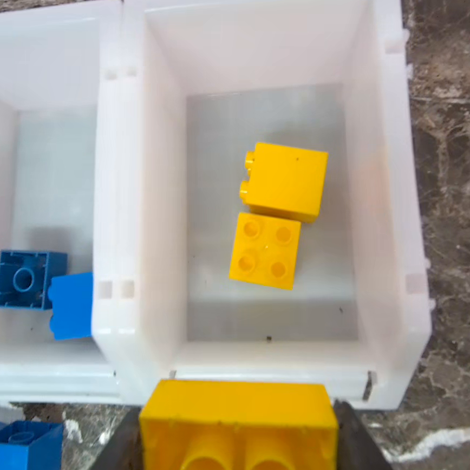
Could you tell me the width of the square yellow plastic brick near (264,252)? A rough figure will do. Approximately 31 mm
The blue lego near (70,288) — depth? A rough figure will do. Approximately 198 mm
